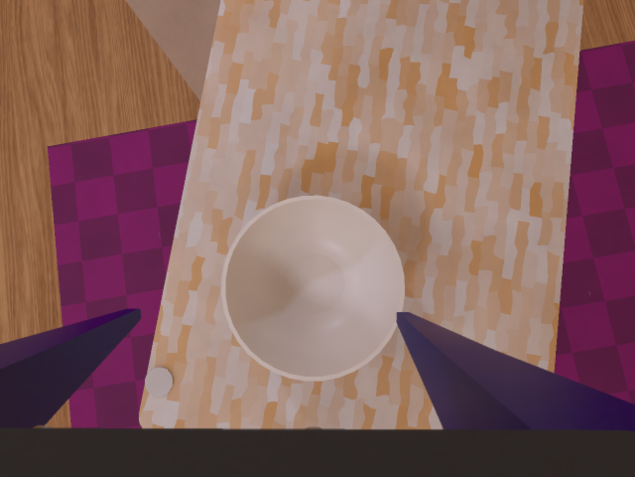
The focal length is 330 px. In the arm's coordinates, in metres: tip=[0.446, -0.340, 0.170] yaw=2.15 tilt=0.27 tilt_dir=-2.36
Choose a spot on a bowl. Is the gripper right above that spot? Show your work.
Bowl: pixel (313, 288)
Where the gripper would land: (300, 293)
Error right in the picture ≈ 0.010 m
Error up in the picture ≈ 0.004 m
Picture right, in the arm's axes = (cos(yaw), sin(yaw)) = (cos(2.15), sin(2.15)) = (-0.547, 0.837)
Picture up, in the arm's axes = (-sin(yaw), cos(yaw)) = (-0.837, -0.547)
Move = error right · picture right + error up · picture up = 0.010 · (-0.547, 0.837) + 0.004 · (-0.837, -0.547) = (-0.009, 0.006) m
Target = tip + move = (0.446, -0.340) + (-0.009, 0.006) = (0.437, -0.334) m
Distance to move = √((-0.009)² + 0.006²) = 0.011 m
Lined up (within 0.02 m)? 0.011 < 0.02, so yes
